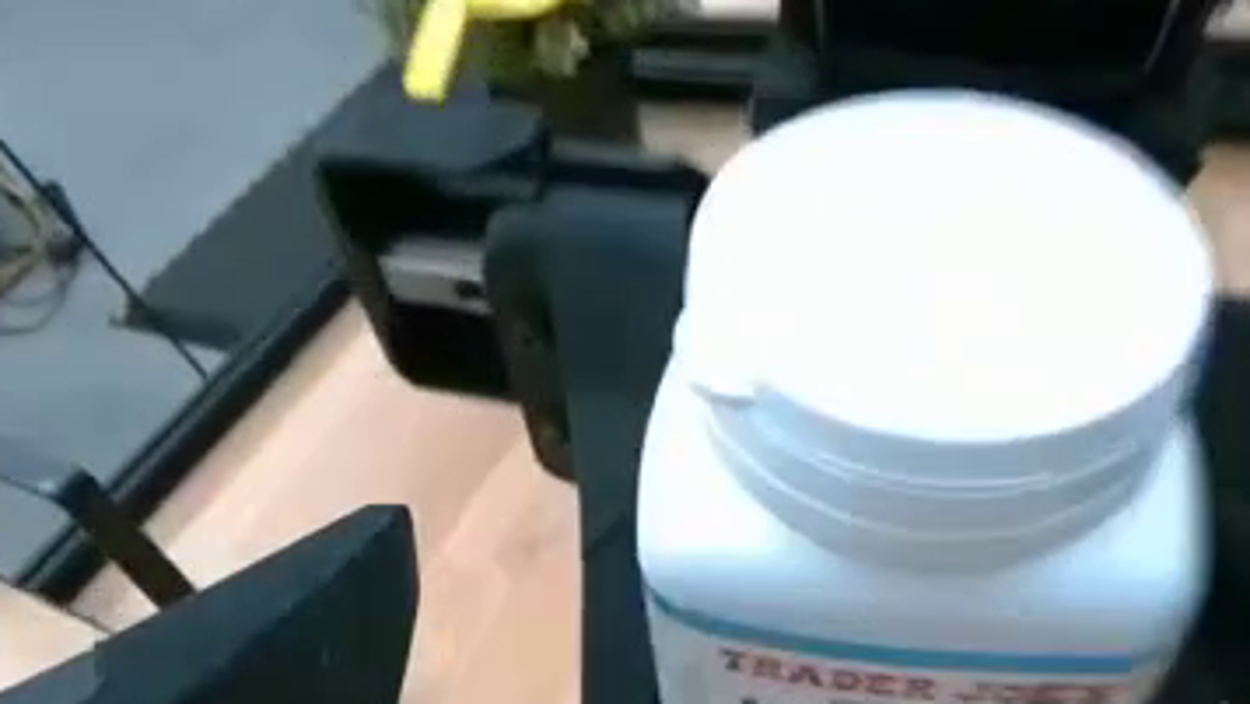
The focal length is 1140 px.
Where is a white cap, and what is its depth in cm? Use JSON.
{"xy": [950, 257], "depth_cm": 8.7}
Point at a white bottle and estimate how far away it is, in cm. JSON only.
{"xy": [919, 495], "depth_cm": 8.1}
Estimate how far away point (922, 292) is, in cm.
8.5
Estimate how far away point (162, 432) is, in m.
0.554
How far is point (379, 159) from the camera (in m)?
0.150
